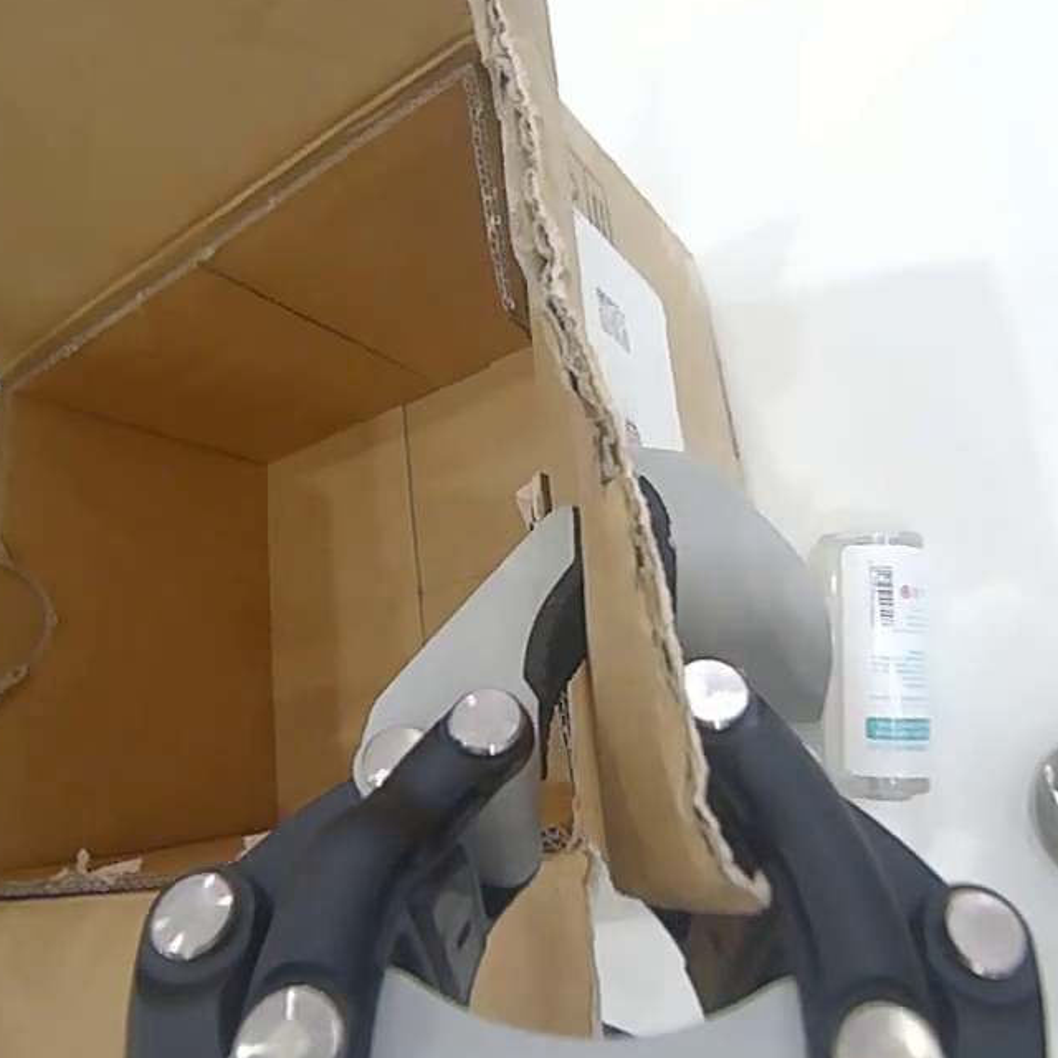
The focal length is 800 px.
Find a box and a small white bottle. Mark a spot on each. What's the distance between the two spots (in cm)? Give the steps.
Box: at (171, 123), depth ≈ 28.3 cm
Small white bottle: at (876, 723), depth ≈ 27.8 cm
Offset across the image ≈ 33.3 cm
Depth offset = 28.3 - 27.8 = 0.5 cm
Total distance = sqrt(offset across the image^2 + depth offset^2) = sqrt(33.3^2 + 0.5^2) = 33.3 cm
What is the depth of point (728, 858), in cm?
8.1
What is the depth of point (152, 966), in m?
0.067
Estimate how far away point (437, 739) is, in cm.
8.6
